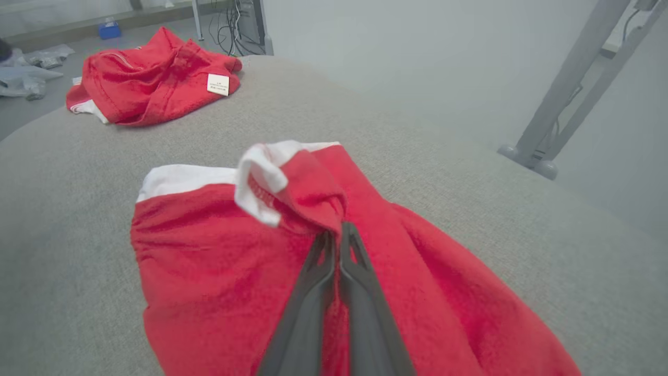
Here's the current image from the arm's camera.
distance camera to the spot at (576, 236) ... 20.2 cm
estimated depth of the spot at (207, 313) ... 13.9 cm
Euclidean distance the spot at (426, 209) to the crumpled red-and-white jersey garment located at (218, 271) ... 16.1 cm
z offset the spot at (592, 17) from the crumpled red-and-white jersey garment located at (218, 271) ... 19.7 cm
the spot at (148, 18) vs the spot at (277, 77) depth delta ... 152.6 cm
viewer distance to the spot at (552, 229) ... 20.6 cm
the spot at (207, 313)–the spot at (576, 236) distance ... 27.6 cm
